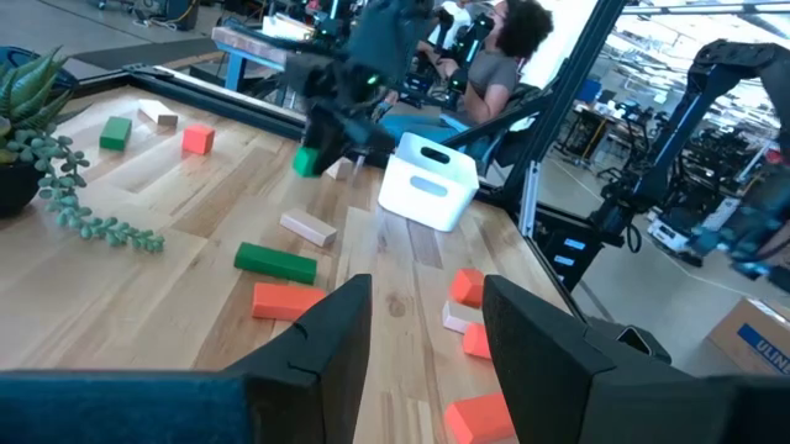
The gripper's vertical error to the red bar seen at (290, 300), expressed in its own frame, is 11.9 centimeters down.
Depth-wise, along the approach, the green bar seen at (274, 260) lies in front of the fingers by 24.8 centimeters.
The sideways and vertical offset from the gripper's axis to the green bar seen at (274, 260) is 12.8 centimeters left and 10.5 centimeters down.
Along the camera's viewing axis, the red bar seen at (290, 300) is 33.7 centimeters out.
